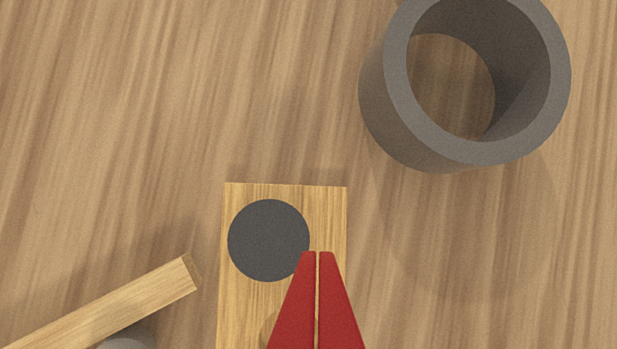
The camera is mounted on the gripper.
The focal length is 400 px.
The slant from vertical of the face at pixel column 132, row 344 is 0°.
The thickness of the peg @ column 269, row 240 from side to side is 34 millimetres.
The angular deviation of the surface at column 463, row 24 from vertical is 0°.
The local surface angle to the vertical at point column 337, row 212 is 90°.
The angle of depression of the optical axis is 81°.
